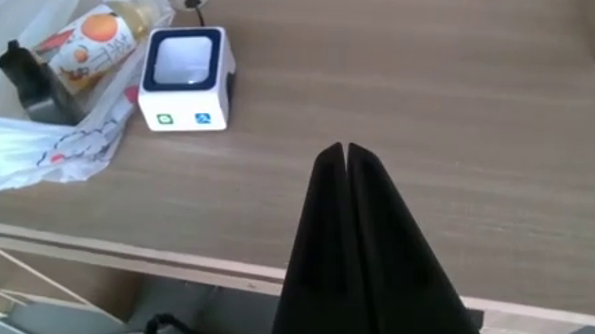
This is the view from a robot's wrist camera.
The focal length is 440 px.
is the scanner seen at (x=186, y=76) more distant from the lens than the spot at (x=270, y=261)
yep
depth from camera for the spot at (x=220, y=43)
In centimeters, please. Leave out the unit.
52.1
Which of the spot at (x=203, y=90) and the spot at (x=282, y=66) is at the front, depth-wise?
spot at (x=203, y=90)
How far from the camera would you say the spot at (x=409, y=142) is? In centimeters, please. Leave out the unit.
50.9
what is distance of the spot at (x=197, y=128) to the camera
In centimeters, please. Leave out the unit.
52.9
